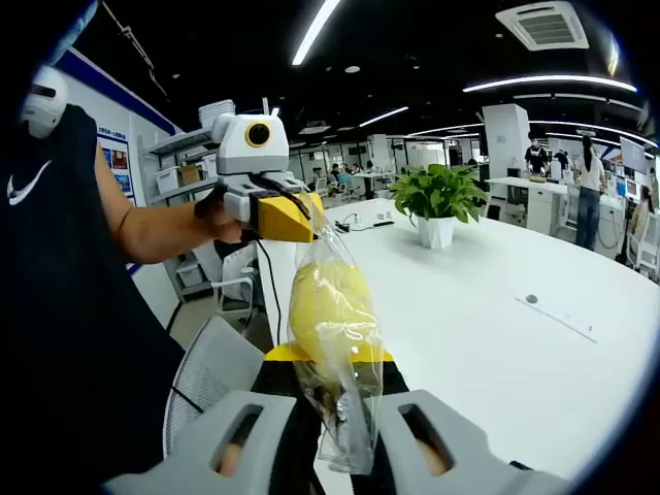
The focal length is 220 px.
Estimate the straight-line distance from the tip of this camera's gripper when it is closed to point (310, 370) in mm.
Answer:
56

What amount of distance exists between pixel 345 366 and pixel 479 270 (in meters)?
0.668

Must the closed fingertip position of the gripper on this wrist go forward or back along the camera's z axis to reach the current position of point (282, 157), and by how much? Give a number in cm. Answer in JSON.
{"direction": "forward", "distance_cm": 9.1}

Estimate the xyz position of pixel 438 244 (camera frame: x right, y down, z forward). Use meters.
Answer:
(0.404, 0.005, 0.750)

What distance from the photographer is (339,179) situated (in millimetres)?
5807

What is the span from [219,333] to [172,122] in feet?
13.606

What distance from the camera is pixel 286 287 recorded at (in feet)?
2.294

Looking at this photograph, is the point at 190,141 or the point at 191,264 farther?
the point at 191,264

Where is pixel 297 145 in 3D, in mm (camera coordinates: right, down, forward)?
(-953, -2738, 5610)

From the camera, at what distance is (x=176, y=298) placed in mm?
2081

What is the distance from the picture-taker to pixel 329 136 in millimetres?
5630

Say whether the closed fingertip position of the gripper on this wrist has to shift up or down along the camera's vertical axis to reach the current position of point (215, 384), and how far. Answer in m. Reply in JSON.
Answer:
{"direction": "down", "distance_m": 0.144}

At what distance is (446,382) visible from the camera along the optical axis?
275mm

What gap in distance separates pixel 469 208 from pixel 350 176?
5.358 metres

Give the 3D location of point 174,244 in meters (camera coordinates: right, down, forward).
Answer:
(-0.258, 0.002, 0.291)

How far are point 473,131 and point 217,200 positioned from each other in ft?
21.756

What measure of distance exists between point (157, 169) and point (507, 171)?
6.468m

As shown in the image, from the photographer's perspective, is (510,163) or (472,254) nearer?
(472,254)

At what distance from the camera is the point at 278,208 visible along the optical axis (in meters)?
0.138

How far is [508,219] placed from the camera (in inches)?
122.74

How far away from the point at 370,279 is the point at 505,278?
16.88 inches

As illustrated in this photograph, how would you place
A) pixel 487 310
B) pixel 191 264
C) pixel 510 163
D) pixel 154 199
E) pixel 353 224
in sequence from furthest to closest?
pixel 510 163 > pixel 191 264 > pixel 154 199 > pixel 353 224 > pixel 487 310

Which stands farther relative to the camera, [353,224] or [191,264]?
[191,264]

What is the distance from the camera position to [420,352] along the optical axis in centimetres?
35.8

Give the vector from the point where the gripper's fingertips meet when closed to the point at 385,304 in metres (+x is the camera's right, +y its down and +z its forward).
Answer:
(0.125, 0.100, 0.399)

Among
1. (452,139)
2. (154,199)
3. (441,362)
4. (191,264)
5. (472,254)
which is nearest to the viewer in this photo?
(441,362)

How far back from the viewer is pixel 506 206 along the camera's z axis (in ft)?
11.136
